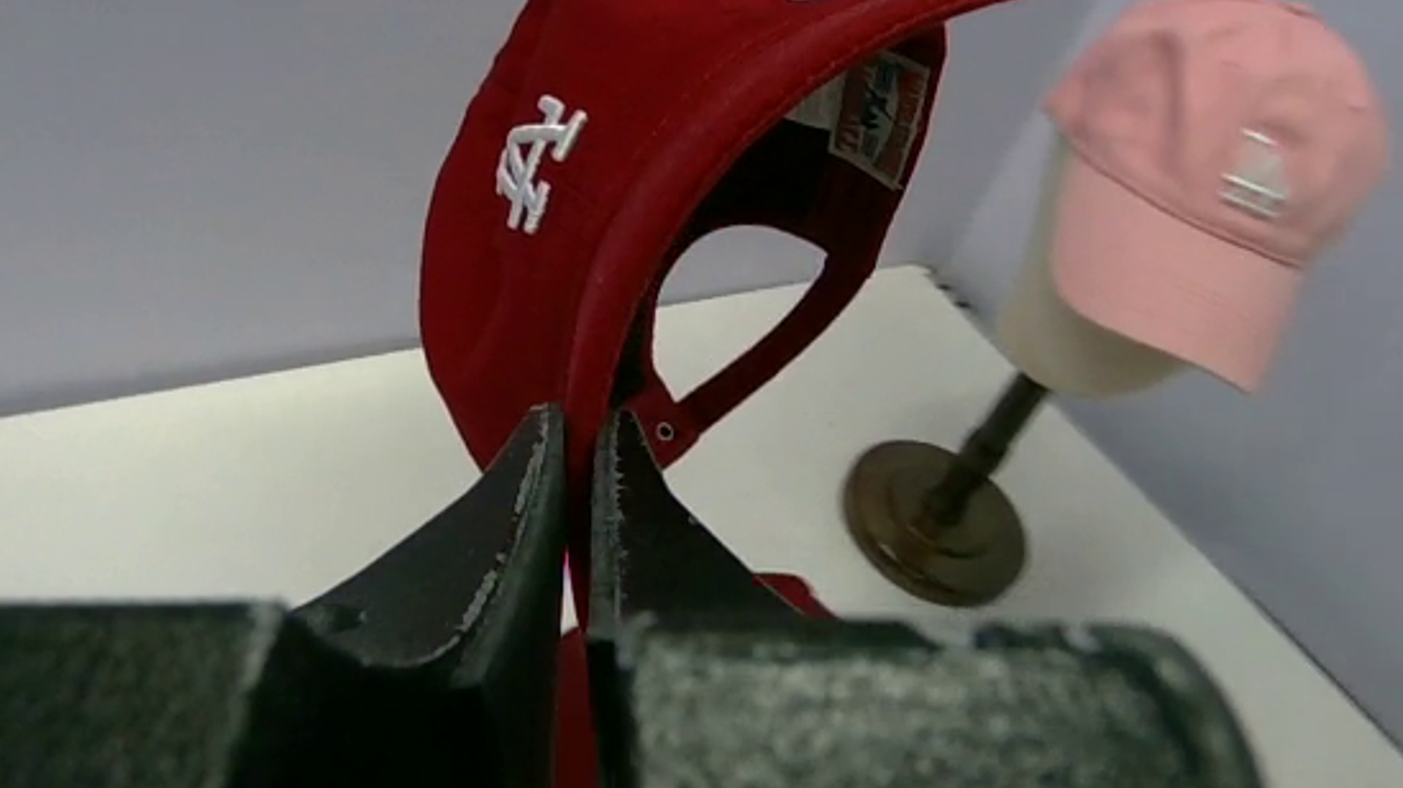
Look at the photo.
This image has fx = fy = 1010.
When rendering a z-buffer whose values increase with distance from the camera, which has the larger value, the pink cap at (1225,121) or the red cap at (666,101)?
the pink cap
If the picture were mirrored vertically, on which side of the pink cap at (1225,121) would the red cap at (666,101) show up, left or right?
left
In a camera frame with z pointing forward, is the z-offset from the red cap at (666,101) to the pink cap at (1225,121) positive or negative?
positive
